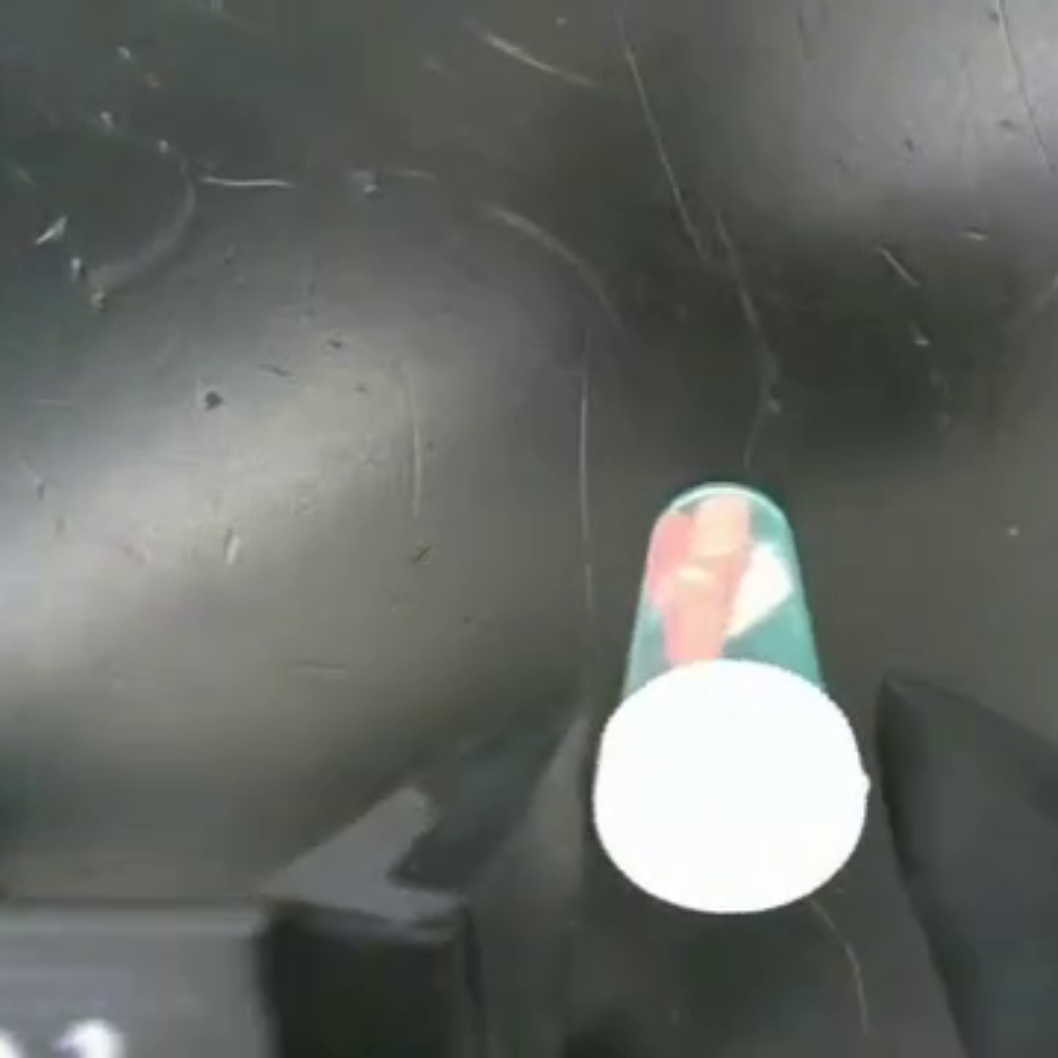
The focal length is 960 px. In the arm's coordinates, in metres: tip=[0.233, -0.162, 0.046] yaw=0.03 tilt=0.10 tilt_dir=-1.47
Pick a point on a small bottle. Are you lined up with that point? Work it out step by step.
Small bottle: pixel (727, 765)
Going straight down, the gripper lands at: (742, 703)
Offset right in the picture ≈ -0.003 m
Offset up in the picture ≈ 0.009 m, ignoring height (the point only appears below the landing spot because of the viewpoint)
Picture right, in the arm's axes = (cos(yaw), sin(yaw)) = (cos(0.03), sin(0.03)) = (1.000, 0.030)
Picture up, in the arm's axes = (-sin(yaw), cos(yaw)) = (-0.030, 1.000)
Move = offset right × picture right + offset up × picture up = -0.003 × (1.000, 0.030) + 0.009 × (-0.030, 1.000) = (-0.003, 0.009) m
Target = tip + move = (0.233, -0.162) + (-0.003, 0.009) = (0.230, -0.153) m
Length of the move = √((-0.003)² + 0.009²) = 0.009 m
Lined up (within 0.02 m)? 0.009 < 0.02, so yes
